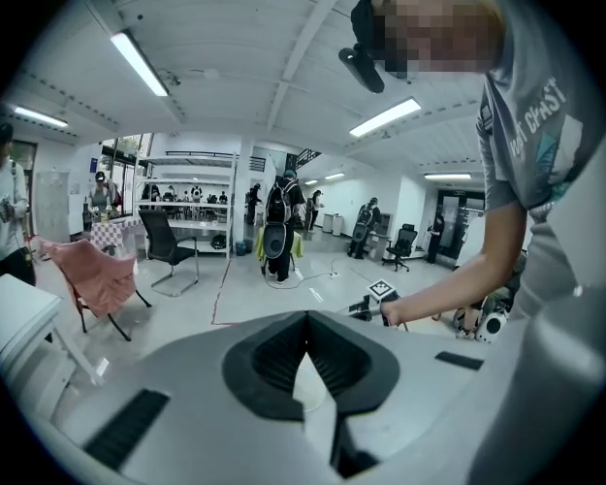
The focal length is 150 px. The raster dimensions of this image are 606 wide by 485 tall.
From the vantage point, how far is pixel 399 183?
310.1 cm

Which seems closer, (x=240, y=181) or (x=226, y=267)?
(x=226, y=267)

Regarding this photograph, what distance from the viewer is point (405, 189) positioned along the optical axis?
319.6 centimetres

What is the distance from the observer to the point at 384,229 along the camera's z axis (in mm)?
3509

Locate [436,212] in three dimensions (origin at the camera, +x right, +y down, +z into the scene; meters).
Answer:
(4.680, -1.032, 4.024)

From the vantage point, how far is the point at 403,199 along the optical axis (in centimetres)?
324.5

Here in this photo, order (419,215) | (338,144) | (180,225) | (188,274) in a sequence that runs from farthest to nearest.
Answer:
(419,215)
(338,144)
(180,225)
(188,274)

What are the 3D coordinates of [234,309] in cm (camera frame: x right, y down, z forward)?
(-70.1, 68.7, 134.6)

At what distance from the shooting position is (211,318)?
1.162m

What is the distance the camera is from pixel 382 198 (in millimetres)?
3577

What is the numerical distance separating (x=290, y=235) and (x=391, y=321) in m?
1.689

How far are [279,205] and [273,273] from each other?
1000 mm

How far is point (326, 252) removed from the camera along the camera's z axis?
3743 mm

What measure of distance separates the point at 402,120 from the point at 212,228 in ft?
12.021

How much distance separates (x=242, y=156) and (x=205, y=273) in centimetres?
231.7

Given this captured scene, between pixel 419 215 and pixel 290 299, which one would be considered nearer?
pixel 290 299

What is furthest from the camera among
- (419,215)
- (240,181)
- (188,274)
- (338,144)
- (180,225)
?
(419,215)

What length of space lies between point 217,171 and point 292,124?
5.363 metres

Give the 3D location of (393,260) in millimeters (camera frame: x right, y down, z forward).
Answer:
(2273, 458, 3351)

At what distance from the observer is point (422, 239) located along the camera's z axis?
4.253 metres

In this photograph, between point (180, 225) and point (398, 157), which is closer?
point (180, 225)

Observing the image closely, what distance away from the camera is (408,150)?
254.3cm

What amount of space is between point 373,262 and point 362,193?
2.174 metres
